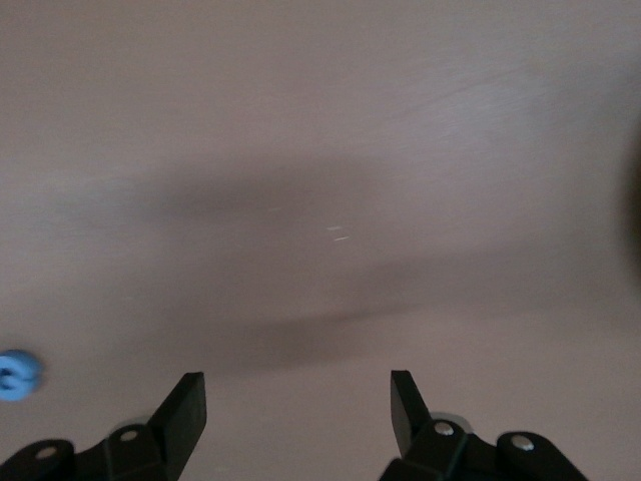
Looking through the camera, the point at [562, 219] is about 8 inches away.
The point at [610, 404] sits 9 inches from the camera.
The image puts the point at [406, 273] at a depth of 9 inches.
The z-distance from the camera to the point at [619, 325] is 9 inches.
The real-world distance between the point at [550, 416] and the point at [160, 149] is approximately 11 inches.
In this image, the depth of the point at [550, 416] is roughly 9 inches.
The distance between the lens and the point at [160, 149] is 8 inches.
